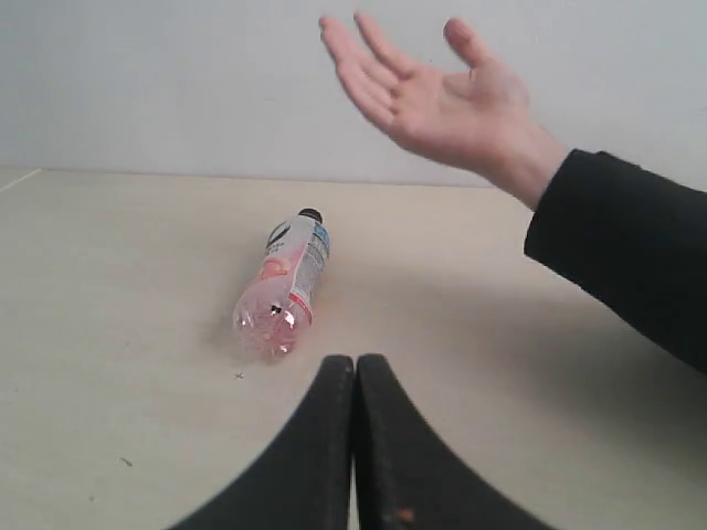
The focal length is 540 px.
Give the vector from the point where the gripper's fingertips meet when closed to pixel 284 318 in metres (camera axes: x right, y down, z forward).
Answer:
(-0.055, 0.030, 0.332)

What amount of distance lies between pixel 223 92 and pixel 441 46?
31.9 centimetres

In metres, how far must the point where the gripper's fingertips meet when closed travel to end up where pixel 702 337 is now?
0.26

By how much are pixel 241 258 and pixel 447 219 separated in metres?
0.25

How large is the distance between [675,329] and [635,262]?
0.143 ft

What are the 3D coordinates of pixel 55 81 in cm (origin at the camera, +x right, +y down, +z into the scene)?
(-47.0, -26.0, 87.4)

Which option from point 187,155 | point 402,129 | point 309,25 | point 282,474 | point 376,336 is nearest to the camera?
point 282,474

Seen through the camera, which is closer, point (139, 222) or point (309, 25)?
point (309, 25)

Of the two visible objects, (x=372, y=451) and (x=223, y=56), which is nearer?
(x=372, y=451)

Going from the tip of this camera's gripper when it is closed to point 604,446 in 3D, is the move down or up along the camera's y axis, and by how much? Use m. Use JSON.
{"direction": "down", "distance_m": 0.105}

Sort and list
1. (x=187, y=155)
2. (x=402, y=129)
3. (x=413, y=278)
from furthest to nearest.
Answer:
1. (x=187, y=155)
2. (x=413, y=278)
3. (x=402, y=129)

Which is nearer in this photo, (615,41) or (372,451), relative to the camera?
(372,451)

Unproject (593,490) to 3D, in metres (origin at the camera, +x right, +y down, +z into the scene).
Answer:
(0.152, 0.155, 0.346)

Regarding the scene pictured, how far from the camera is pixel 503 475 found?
14.27 inches

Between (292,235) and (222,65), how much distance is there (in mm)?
340

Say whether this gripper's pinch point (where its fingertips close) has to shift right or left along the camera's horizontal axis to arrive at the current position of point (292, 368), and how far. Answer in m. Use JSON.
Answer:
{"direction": "left", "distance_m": 0.051}

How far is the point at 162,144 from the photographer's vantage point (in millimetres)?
873

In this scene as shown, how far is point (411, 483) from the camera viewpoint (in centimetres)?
7.1

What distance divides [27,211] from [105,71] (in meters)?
0.25

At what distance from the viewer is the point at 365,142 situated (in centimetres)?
74.7

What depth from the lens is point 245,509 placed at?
0.06 metres

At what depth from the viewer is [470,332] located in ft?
1.58

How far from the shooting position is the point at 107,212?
0.81 metres

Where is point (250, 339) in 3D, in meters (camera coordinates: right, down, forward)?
(-0.087, 0.082, 0.468)

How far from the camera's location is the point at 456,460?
0.255 feet

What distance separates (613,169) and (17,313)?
610 mm

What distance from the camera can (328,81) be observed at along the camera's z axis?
71.3 cm
